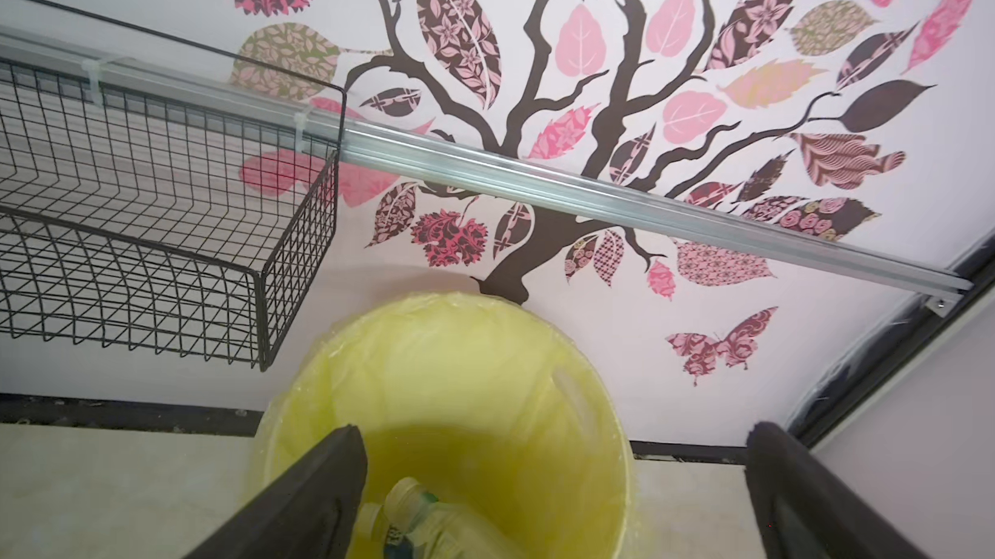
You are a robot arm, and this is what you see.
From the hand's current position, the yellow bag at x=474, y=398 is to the left.
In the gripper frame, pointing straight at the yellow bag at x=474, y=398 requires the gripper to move down.
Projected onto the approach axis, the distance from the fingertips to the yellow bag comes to 27.5 cm.
